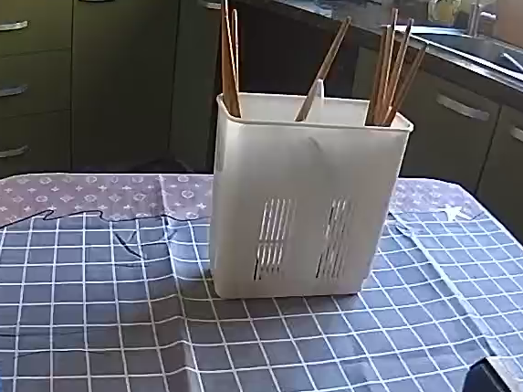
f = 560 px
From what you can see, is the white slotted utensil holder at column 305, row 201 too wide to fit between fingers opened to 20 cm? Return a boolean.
false
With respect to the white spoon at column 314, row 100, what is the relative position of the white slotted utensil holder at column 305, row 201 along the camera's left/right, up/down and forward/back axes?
left: 1 cm / down: 8 cm / back: 2 cm
